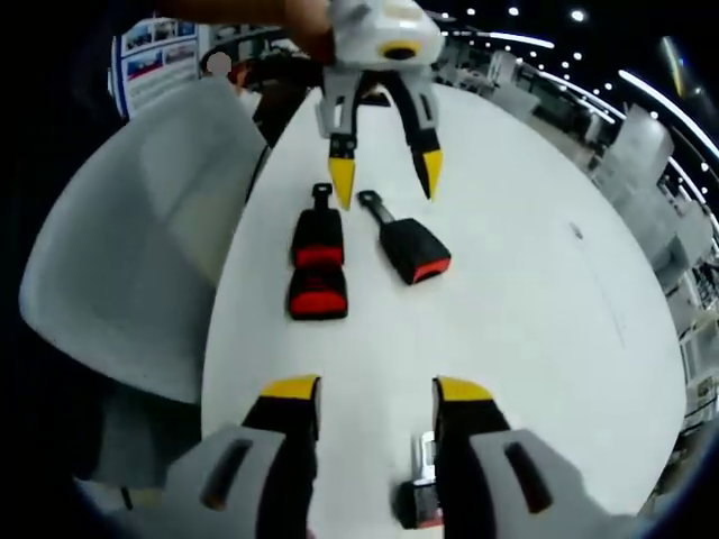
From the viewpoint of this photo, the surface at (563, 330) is 8.6 inches away.
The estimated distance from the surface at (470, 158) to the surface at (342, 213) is 13.7 inches.
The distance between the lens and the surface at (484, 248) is 11.0 inches.
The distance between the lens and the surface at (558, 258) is 11.5 inches.
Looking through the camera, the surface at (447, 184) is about 14.1 inches away.
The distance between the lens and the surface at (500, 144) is 22.1 inches.
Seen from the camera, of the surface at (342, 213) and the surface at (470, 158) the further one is the surface at (470, 158).
